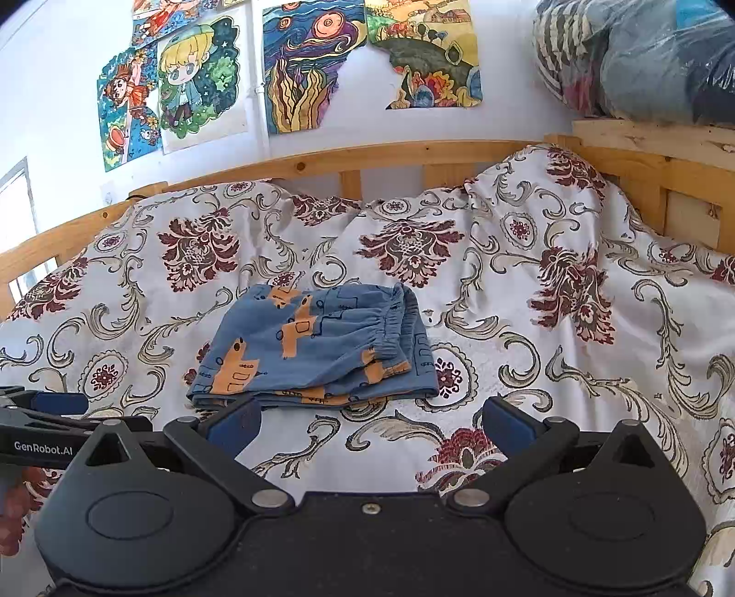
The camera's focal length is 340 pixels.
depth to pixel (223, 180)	0.714 meters
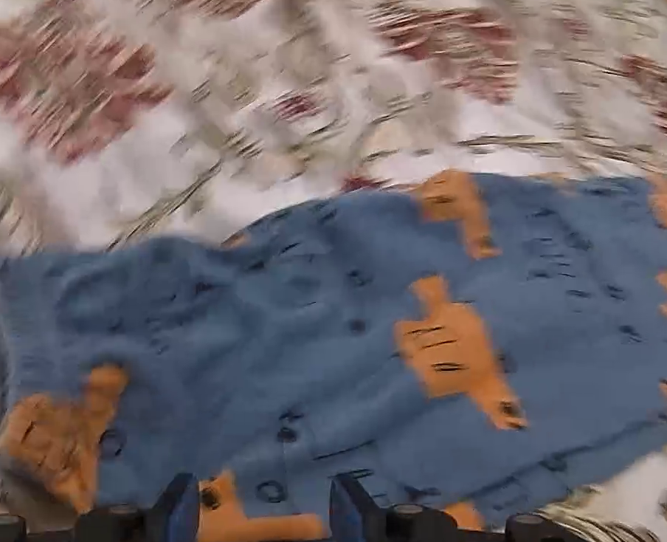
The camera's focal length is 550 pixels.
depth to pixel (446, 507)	0.179 meters
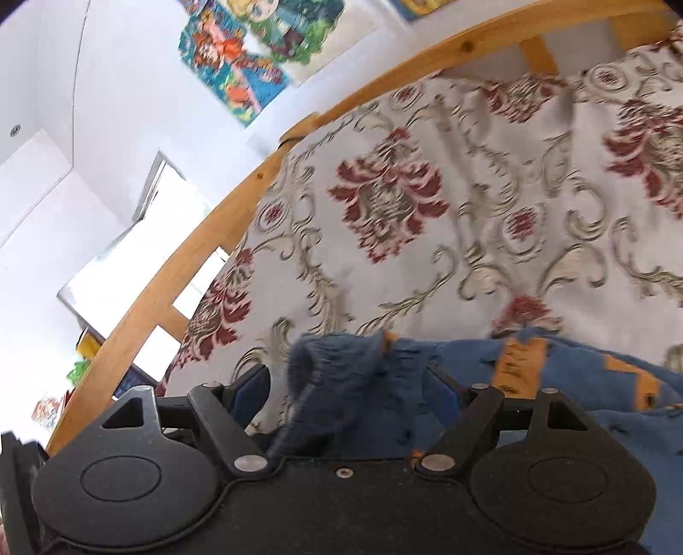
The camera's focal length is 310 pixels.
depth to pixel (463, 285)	0.305 meters
